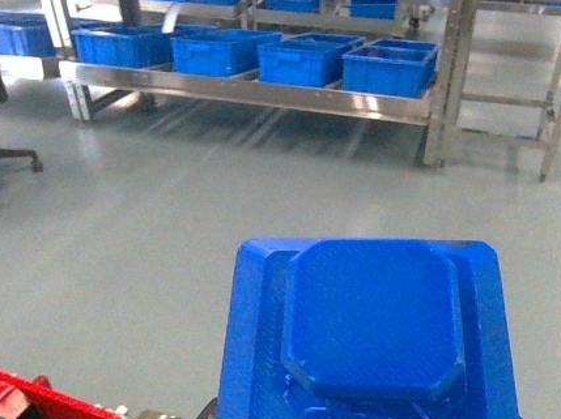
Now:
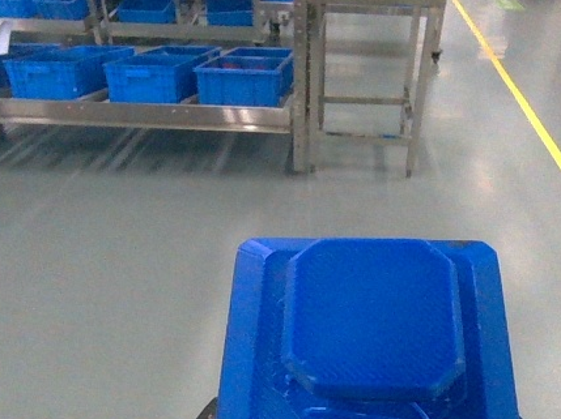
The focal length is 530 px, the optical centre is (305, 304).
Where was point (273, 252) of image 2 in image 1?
on the gripper
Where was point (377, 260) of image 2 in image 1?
on the gripper
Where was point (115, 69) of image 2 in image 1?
[269, 52]
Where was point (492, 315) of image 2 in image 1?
on the gripper
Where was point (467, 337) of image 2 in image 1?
on the gripper
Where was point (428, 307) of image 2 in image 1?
on the gripper
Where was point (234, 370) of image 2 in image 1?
on the gripper
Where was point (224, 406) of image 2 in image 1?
on the gripper
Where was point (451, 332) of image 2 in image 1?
on the gripper
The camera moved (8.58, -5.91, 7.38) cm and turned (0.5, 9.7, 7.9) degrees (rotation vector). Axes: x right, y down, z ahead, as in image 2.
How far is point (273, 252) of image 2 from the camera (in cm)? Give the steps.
In image 1: it moves with the camera, so can't triangulate
Depth by eye ≈ 9.2 cm
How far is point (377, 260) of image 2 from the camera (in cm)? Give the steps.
In image 1: it moves with the camera, so can't triangulate
Depth by eye ≈ 8.4 cm
